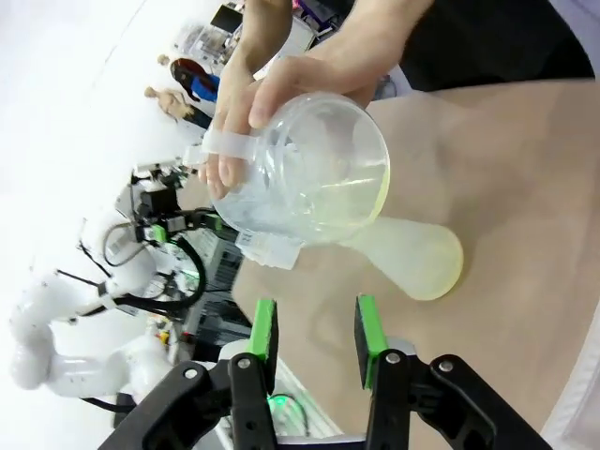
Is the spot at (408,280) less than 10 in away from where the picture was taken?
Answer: no
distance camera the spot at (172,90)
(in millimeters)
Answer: 3956 mm
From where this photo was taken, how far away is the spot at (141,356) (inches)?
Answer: 28.7 in
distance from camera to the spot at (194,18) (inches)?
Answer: 155.4 in
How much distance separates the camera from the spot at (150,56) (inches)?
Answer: 149.0 in
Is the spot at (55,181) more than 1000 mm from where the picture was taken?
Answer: yes
